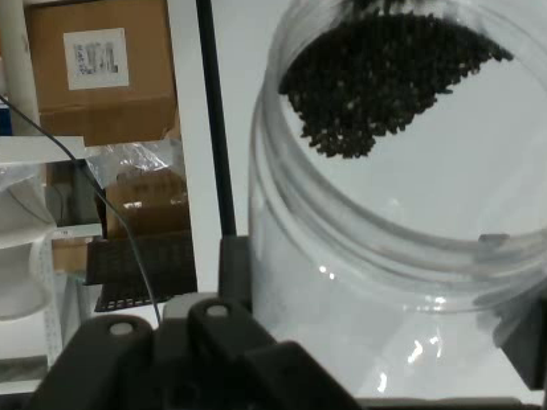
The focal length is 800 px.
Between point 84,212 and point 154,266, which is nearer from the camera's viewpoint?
point 154,266

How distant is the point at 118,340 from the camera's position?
134mm

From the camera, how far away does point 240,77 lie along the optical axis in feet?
3.360

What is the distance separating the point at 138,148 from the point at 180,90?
1.564ft

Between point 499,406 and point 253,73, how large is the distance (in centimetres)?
92.6

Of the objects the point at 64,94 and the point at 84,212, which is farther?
the point at 84,212

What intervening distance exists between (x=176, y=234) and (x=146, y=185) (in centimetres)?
12.0

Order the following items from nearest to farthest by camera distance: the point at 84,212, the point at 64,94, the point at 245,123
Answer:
the point at 245,123 → the point at 64,94 → the point at 84,212

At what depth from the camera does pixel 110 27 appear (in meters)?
1.255

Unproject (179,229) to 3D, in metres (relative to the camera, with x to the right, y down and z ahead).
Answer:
(-0.197, 0.052, 1.677)

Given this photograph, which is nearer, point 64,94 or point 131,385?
point 131,385

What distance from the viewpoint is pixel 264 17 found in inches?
39.66

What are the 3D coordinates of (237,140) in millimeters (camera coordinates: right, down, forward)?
(-47, -84, 1040)

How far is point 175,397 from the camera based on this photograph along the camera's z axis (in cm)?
14.3

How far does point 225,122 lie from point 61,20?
1.287 feet

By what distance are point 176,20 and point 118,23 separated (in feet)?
0.777

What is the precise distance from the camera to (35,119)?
1103 millimetres

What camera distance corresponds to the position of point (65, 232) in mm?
2445

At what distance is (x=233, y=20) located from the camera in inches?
39.72

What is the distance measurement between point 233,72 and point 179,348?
0.902 m

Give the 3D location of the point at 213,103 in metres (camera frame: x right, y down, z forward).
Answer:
(-0.078, -0.133, 1.039)

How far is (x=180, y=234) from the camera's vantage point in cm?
165.6

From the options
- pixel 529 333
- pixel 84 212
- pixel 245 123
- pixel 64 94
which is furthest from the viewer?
pixel 84 212
